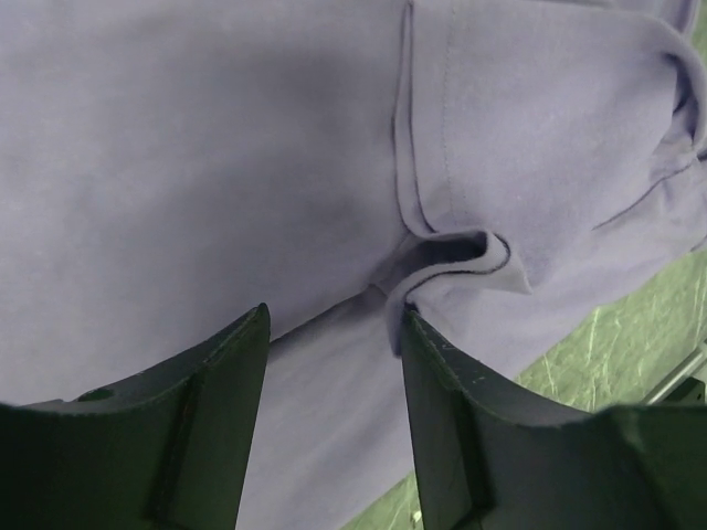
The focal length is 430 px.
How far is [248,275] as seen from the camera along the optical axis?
6.36 inches

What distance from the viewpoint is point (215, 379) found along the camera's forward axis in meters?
0.09

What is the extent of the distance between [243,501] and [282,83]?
17.0cm

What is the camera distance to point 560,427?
0.04 metres

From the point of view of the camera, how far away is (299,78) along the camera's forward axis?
0.15 metres

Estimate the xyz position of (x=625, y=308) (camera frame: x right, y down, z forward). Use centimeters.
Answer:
(18.7, 2.8, 29.2)

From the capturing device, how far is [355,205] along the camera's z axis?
175 mm

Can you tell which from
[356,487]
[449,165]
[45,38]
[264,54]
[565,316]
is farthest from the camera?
[565,316]

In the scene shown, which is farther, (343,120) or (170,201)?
(343,120)

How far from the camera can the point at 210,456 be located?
9.0 centimetres

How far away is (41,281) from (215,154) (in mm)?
67

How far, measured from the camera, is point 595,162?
0.19m

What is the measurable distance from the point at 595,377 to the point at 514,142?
0.647 feet

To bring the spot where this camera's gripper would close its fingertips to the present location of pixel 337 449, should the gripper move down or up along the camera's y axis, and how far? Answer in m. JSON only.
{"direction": "down", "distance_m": 0.068}

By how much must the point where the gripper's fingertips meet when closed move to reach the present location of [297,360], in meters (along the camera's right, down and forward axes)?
(-0.017, 0.021, 0.031)

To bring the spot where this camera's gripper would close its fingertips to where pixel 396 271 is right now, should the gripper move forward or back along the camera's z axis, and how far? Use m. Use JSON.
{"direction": "forward", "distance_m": 0.035}

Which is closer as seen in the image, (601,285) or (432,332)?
(432,332)

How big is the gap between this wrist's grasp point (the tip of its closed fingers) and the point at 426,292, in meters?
0.04

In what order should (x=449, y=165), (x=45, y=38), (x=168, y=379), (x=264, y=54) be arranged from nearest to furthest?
(x=168, y=379)
(x=45, y=38)
(x=264, y=54)
(x=449, y=165)

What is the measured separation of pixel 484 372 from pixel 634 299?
26.2cm

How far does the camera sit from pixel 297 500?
0.20 metres

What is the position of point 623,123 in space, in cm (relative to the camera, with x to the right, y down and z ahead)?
(12.4, -6.6, 19.5)

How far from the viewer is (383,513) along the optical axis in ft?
0.75

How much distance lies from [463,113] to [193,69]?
0.335ft

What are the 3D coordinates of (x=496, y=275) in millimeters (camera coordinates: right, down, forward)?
(56, 3, 168)

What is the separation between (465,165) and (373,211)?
0.04 metres
